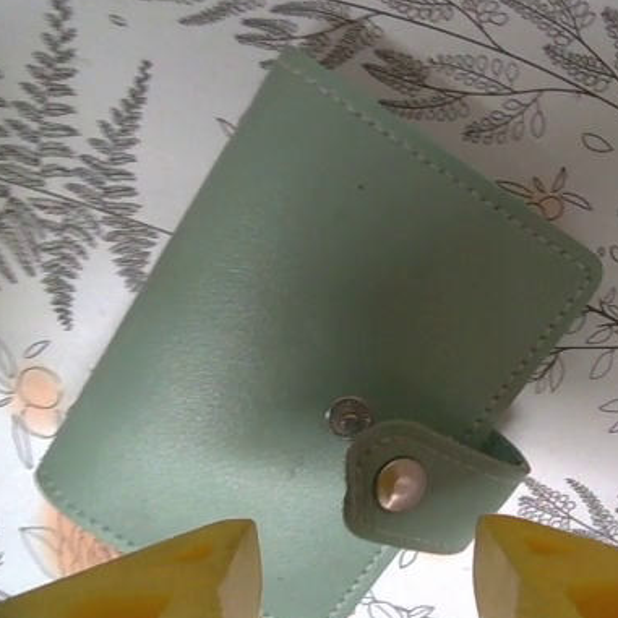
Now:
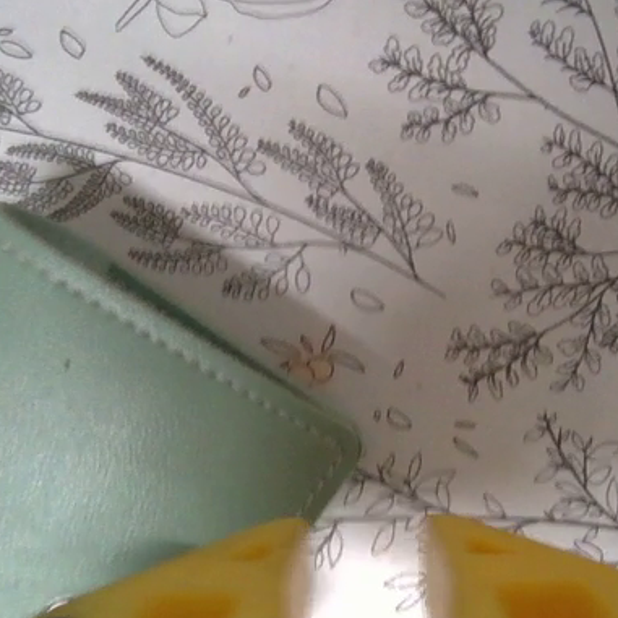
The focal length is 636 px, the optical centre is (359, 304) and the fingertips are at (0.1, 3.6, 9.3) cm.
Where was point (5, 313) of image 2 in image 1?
[307, 142]
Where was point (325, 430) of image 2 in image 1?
[576, 256]
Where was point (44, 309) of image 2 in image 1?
[342, 137]
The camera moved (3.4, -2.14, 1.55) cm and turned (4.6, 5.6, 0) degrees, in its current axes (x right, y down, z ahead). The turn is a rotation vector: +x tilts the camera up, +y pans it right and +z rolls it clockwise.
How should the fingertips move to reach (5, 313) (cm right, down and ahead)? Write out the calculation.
In image 1: (307, 142)
Lens distortion: small
Without the rotation = (307, 142) rotated by (-4.6, -5.6, 0) degrees = (245, 194)
Shift in x = 245 - 5 = 240 px
Pixels from centre = 245 - 359 = -114 px
Depth = (focal length * move right - pixels from centre * move ahead) / shift = (636 * 3.4 - (-114) * 1.55) / 240 = (2162.4 - (-176.7)) / 240 = 2339.1 / 240 = 9.7 cm
Right of the camera = (x - centre x) * depth / focal length = (5 - 359) * 9.7 / 636 = -5.4 cm
Down from the camera = (y - centre y) * depth / focal length = (313 - 304) * 9.7 / 636 = 0.1 cm
From the fingertips = (right, down, depth) - fingertips = (-5.4, 0.1, 9.7) - (0.1, 3.6, 9.3) = (-5.5, -3.5, 0.4) cm
Is that point where the fingertips would close? no
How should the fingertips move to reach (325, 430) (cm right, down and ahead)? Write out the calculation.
In image 1: (576, 256)
Lens distortion: small
Without the rotation = (576, 256) rotated by (-4.6, -5.6, 0) degrees = (508, 308)
Shift in x = 508 - 325 = 183 px
Pixels from centre = 508 - 359 = 149 px
Depth = (focal length * move right - pixels from centre * move ahead) / shift = (636 * 3.4 - 149 * 1.55) / 183 = (2162.4 - 230.95) / 183 = 1931.45 / 183 = 10.6 cm
Right of the camera = (x - centre x) * depth / focal length = (325 - 359) * 10.6 / 636 = -0.6 cm
Down from the camera = (y - centre y) * depth / focal length = (430 - 304) * 10.6 / 636 = 2.1 cm
From the fingertips = (right, down, depth) - fingertips = (-0.6, 2.1, 10.6) - (0.1, 3.6, 9.3) = (-0.7, -1.5, 1.3) cm
Is that point where the fingertips would close? no
